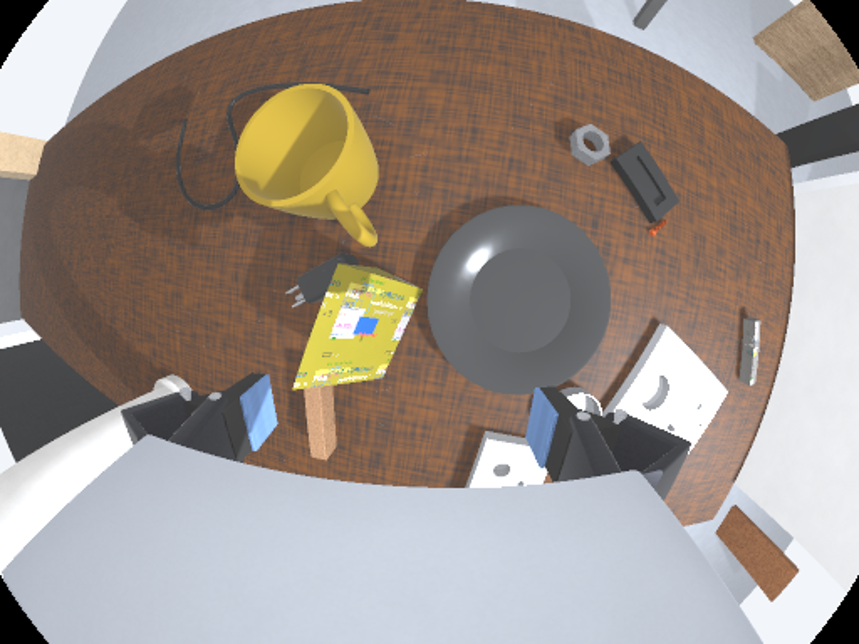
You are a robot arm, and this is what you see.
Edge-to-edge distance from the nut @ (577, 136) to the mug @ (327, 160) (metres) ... 0.171
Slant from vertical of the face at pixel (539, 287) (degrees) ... 90
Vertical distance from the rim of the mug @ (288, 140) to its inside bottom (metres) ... 0.086
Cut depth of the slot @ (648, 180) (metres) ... 0.005
